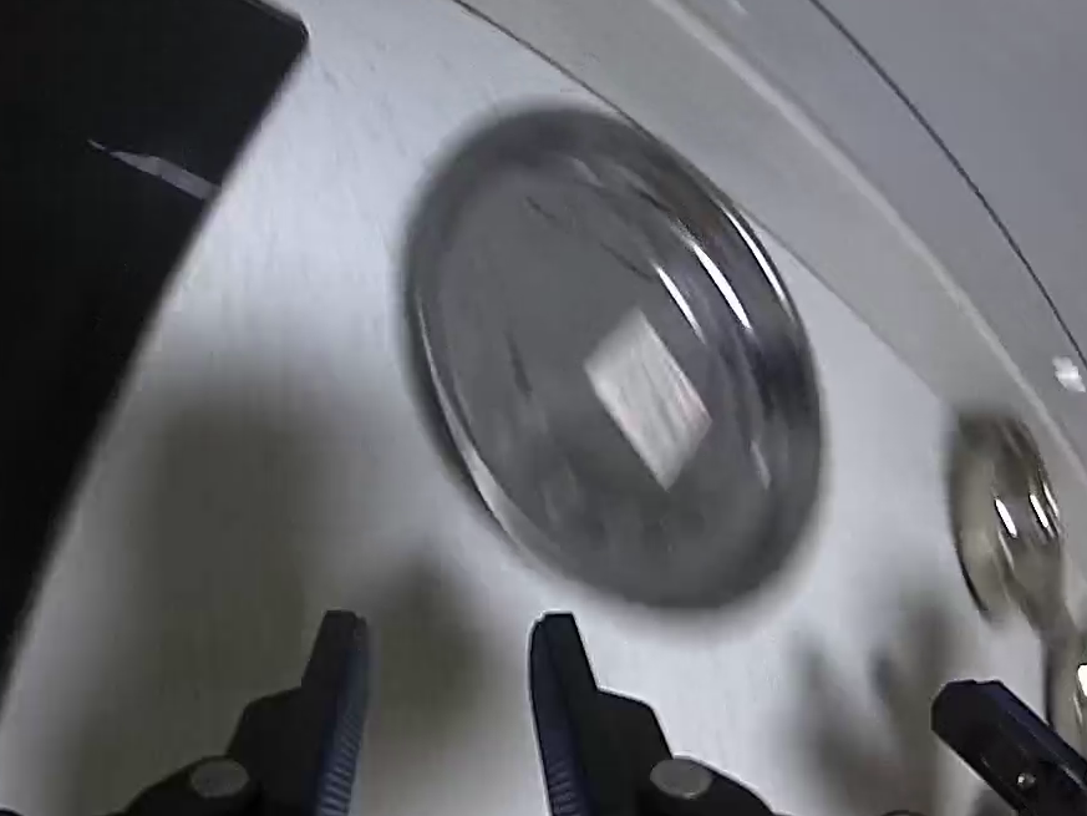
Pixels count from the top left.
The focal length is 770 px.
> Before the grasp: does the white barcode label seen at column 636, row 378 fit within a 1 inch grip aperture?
Nope.
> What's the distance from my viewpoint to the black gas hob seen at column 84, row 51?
Approximately 7.0 inches.
